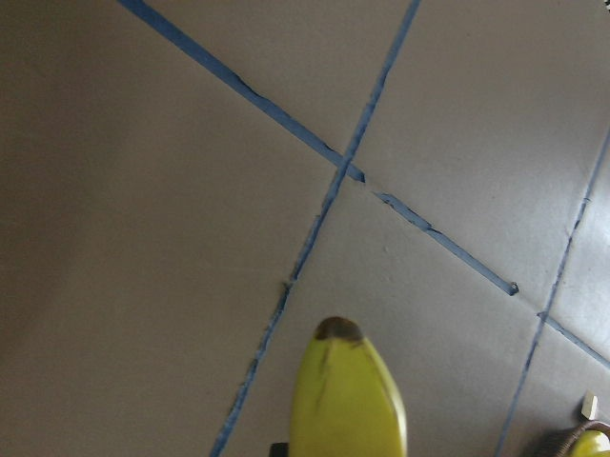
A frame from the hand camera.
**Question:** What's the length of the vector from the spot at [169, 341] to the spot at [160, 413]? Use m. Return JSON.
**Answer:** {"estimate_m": 0.052}

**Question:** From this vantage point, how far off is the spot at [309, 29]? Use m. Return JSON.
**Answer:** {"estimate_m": 0.330}

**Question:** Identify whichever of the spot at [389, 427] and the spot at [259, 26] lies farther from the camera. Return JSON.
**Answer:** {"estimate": "spot at [259, 26]"}

